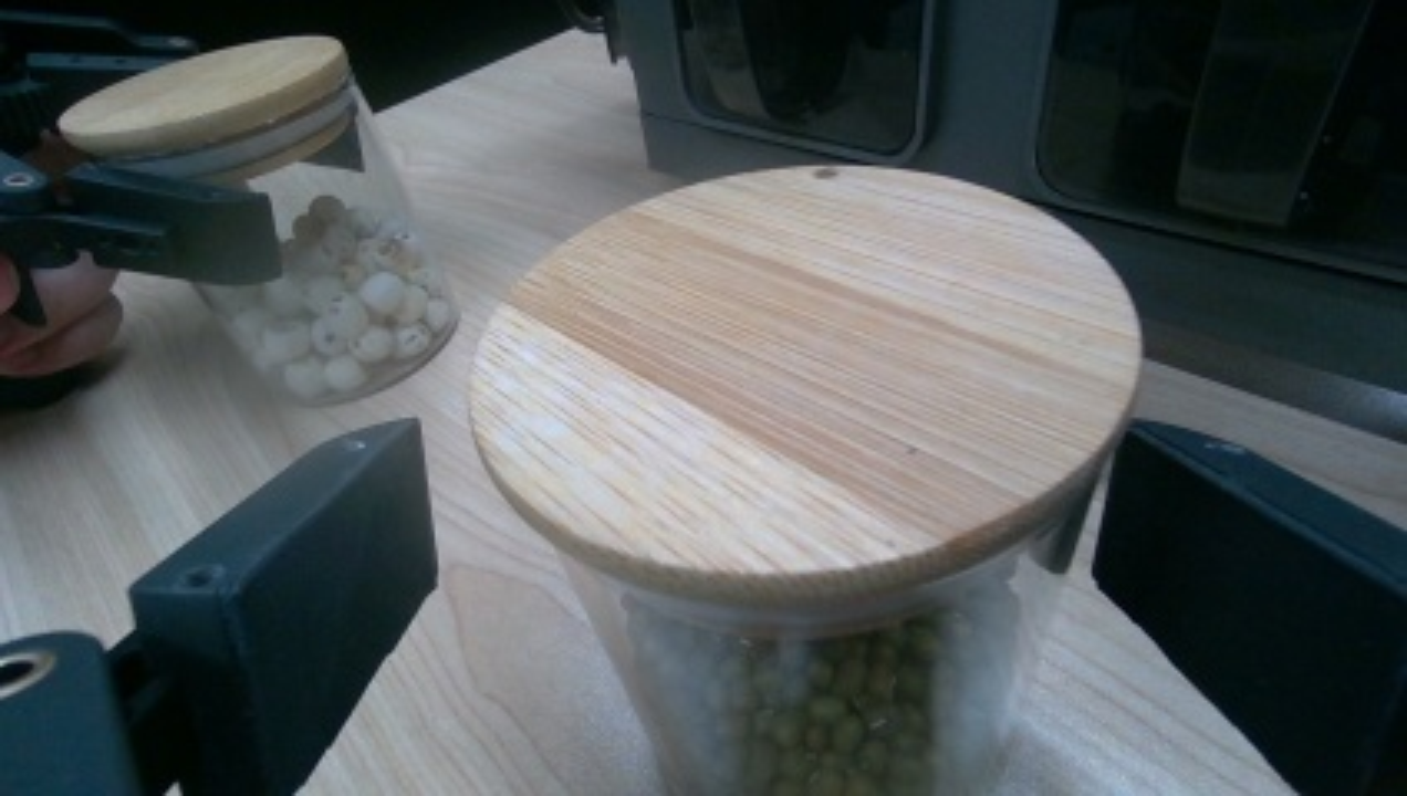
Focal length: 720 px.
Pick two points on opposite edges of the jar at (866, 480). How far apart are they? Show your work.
Real span ≈ 7.8 cm
Opposite edges: (496, 480), (1096, 480)
Span in the image = 1096 - 496 = 600 px
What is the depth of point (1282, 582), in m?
0.070
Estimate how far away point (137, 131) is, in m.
0.219
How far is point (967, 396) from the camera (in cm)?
9.7
